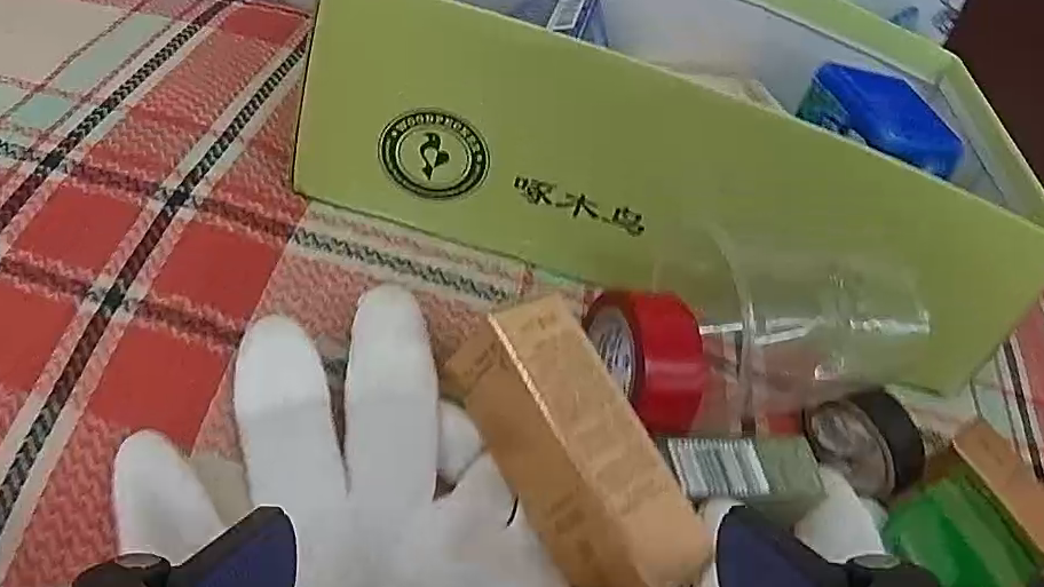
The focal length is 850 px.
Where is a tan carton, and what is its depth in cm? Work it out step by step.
Pixel: (585, 453)
Edges: (516, 495), (640, 421)
Size in the image = sqrt((640 - 516)**2 + (495 - 421)**2) = 144 px
True size ~ 3.6 cm
Depth = focal length * true size / size in the image = 850 * 3.6 / 144 = 21.2 cm
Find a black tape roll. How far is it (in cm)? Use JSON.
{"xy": [867, 435], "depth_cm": 25.9}
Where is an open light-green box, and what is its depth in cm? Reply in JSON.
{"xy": [630, 179], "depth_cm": 26.6}
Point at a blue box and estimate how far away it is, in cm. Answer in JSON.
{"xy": [883, 116], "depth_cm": 30.5}
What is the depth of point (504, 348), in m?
0.206
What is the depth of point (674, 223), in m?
0.276
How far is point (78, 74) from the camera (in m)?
0.301
